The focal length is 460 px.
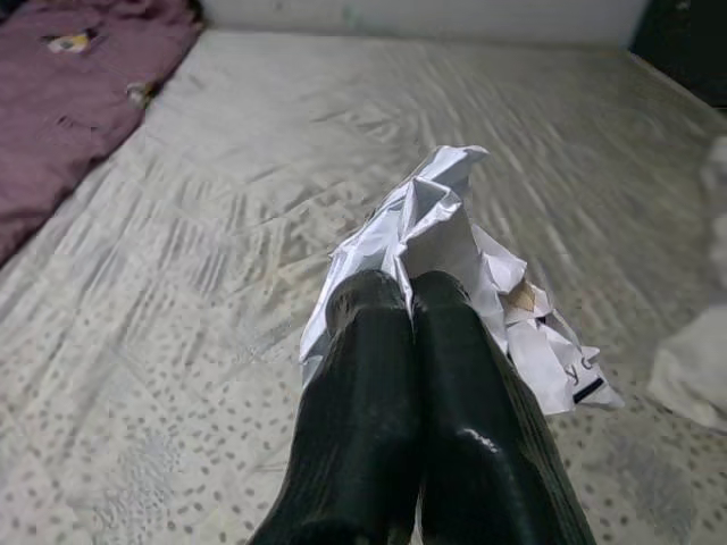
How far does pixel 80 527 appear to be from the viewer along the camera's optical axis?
0.365 meters

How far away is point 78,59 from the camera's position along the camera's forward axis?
0.955 meters

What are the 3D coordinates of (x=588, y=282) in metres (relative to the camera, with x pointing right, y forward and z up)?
(0.299, 0.611, -0.017)

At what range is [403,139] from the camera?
860 mm

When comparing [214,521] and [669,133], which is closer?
[214,521]

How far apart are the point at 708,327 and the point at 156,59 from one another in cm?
108.4

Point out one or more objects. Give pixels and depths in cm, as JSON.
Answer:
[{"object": "crumpled white paper", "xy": [454, 251], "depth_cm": 12.0}]

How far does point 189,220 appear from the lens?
0.647 meters

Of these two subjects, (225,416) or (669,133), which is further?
(669,133)

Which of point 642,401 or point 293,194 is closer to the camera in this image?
point 642,401

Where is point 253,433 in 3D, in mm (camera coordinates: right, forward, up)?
(-102, 428, -153)

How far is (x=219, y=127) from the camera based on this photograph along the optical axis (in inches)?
33.36

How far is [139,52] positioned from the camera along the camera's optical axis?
1001 mm

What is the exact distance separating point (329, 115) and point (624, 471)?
75.5 centimetres

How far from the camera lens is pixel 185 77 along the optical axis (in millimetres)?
996

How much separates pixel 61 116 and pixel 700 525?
101.7 centimetres

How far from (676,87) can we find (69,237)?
4.433ft

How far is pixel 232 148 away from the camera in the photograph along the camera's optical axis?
31.39 inches
